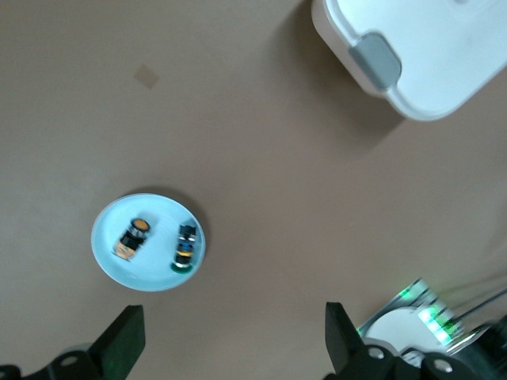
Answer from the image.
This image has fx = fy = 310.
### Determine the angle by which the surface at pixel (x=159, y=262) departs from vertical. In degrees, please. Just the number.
88

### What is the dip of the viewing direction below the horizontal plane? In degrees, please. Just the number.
71

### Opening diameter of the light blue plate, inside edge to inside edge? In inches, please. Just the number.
7

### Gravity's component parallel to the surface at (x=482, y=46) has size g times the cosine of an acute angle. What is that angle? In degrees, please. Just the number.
86

